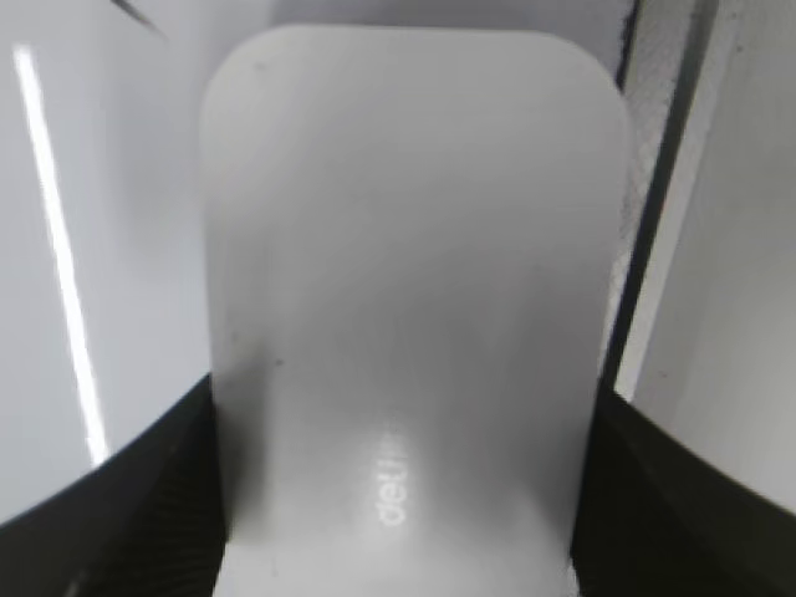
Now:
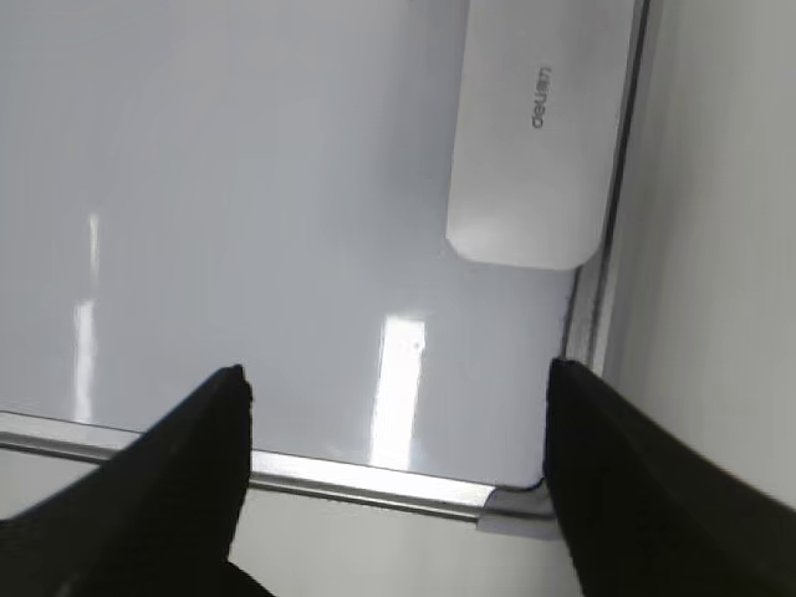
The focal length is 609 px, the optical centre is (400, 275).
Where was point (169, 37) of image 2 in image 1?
out of view
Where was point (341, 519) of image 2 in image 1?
out of view
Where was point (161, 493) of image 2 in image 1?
on the gripper
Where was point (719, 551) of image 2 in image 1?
on the gripper
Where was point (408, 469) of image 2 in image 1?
out of view
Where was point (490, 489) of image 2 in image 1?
out of view
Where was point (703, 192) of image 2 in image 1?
[760, 361]
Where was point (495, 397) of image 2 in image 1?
out of view
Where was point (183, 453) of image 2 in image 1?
on the gripper
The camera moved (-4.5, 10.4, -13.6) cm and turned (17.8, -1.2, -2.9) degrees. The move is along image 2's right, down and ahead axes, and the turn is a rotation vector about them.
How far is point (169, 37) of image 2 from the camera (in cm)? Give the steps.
In image 1: out of view, so can't triangulate
Estimated depth ≈ 27.6 cm
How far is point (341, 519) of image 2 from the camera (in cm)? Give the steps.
In image 1: out of view, so can't triangulate
Estimated depth ≈ 29.8 cm
